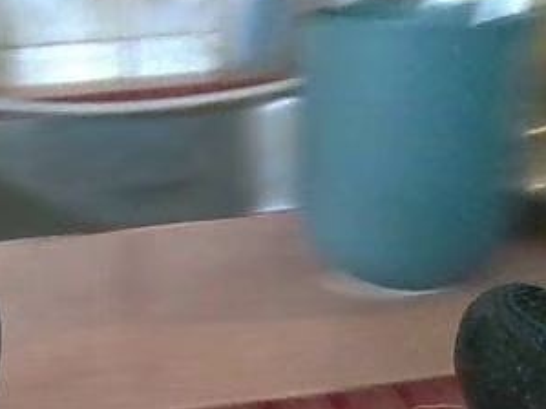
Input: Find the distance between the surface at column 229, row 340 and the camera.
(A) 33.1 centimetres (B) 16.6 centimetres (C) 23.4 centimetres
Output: C
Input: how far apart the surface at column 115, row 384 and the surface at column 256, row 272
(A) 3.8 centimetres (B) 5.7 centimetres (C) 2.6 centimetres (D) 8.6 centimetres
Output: D
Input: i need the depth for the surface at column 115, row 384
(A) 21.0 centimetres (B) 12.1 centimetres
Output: A
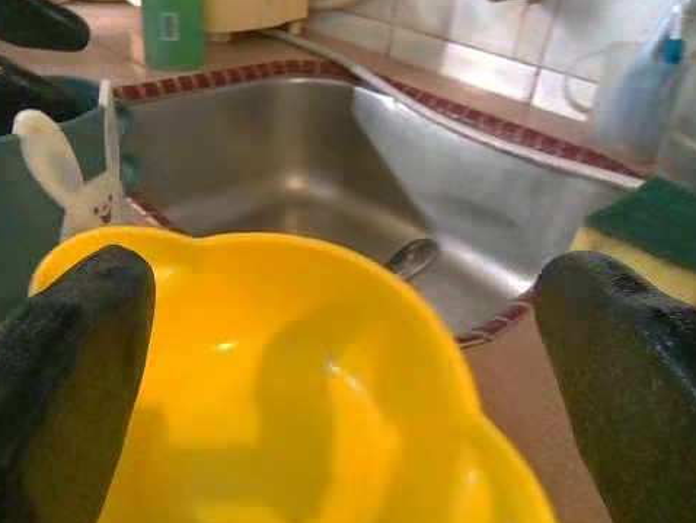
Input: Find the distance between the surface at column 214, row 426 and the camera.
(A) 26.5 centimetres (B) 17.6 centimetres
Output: B
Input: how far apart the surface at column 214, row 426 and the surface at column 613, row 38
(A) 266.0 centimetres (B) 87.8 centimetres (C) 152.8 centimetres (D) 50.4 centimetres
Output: D
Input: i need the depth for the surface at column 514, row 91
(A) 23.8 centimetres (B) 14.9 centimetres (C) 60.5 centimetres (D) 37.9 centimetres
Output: C
